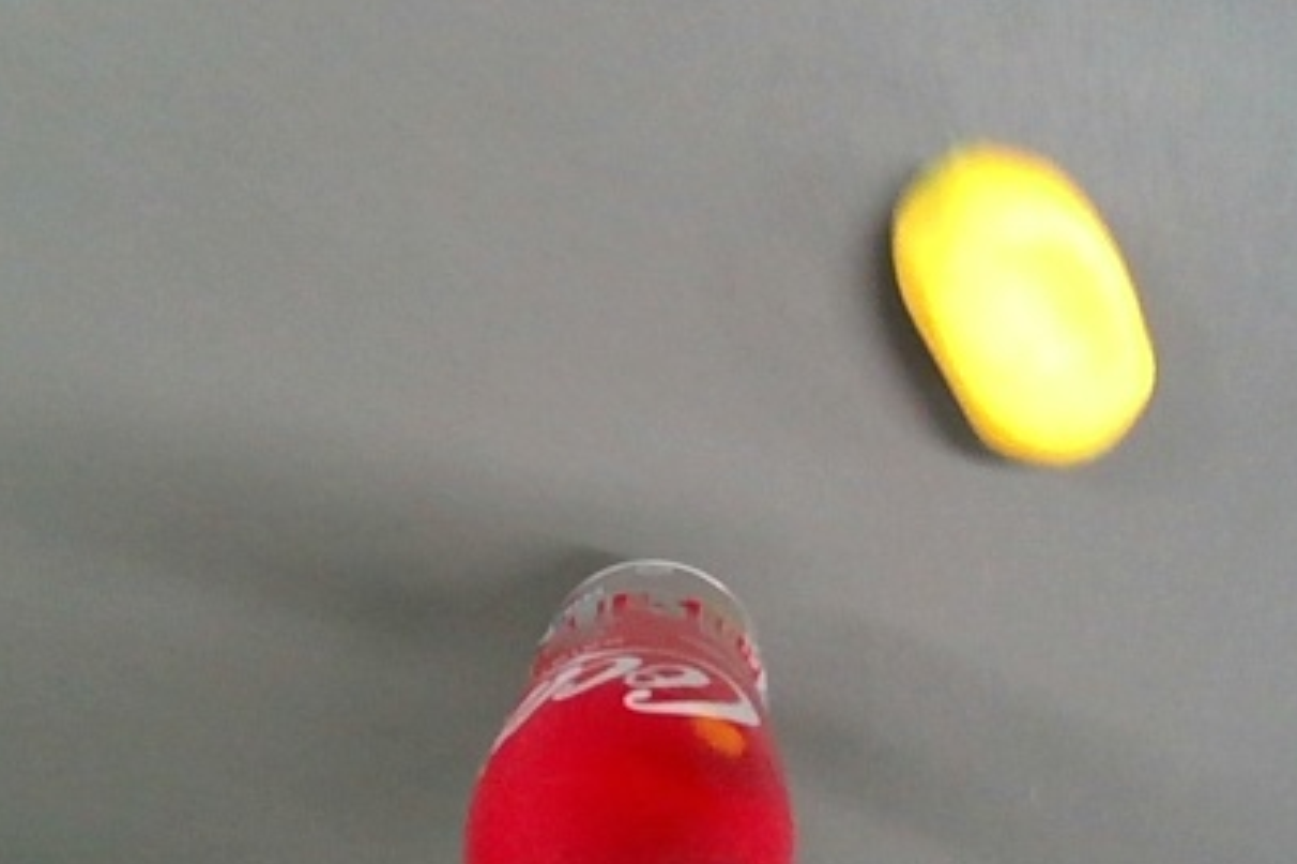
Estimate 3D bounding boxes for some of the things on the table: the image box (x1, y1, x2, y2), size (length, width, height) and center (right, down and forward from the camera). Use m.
1. yellow lemon: [892, 145, 1156, 466]; [0.082, 0.050, 0.037]; [0.094, -0.033, 0.322] m

